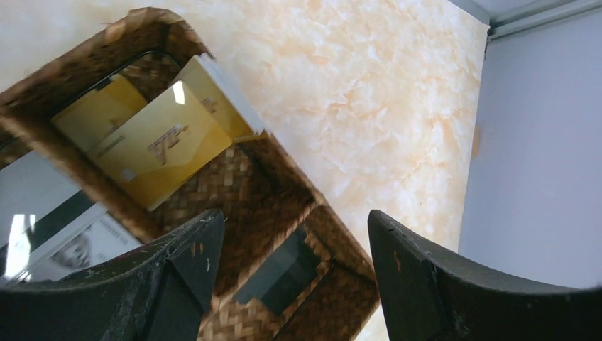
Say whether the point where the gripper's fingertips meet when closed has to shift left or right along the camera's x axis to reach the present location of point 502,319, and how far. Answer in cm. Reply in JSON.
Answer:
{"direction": "right", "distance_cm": 3.8}

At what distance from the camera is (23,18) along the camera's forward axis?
194 mm

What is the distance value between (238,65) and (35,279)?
8.27 inches

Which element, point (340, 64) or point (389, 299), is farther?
point (340, 64)

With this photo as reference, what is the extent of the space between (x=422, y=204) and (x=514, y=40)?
0.298 meters

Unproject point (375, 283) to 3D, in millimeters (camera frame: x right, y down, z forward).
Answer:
(64, 95, 263)

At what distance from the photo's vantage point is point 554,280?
0.375m

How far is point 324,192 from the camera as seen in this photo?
0.315 m

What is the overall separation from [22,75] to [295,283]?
265mm

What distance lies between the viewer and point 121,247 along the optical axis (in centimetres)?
21.7

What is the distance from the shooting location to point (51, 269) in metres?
0.198

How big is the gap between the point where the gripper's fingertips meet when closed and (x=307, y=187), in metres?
0.067

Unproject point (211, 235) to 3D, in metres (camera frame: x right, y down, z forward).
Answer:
(-0.038, 0.026, 0.128)

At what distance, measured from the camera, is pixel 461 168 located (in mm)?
422

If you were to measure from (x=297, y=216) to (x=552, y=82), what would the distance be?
0.414 m

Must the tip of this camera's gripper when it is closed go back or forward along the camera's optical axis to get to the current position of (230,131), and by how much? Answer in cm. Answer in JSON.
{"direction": "forward", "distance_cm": 6.0}

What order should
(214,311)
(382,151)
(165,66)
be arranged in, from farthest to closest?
(382,151) → (165,66) → (214,311)

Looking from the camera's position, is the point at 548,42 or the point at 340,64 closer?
the point at 340,64

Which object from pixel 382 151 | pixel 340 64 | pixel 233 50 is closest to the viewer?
pixel 233 50

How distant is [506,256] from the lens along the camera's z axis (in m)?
0.425

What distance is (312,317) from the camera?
11.15 inches

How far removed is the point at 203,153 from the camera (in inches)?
8.63

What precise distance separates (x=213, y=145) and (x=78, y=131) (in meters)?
0.089

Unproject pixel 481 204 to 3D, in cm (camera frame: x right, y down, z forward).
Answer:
(27.5, 4.9, 46.4)

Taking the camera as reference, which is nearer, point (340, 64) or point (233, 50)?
point (233, 50)

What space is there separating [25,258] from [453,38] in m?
0.485

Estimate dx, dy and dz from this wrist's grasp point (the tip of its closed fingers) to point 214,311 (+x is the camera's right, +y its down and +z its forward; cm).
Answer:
(-4.9, 6.4, 3.7)
